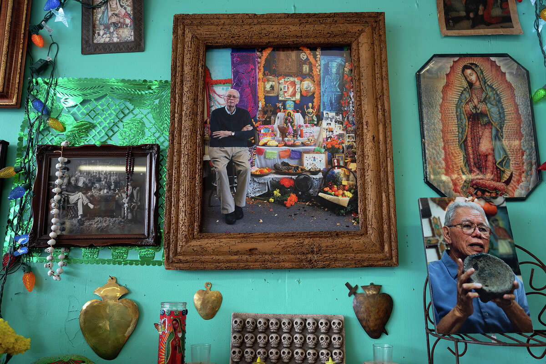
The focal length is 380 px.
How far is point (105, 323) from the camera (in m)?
1.275
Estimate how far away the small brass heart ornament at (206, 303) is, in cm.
128.4
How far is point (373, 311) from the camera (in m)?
1.271
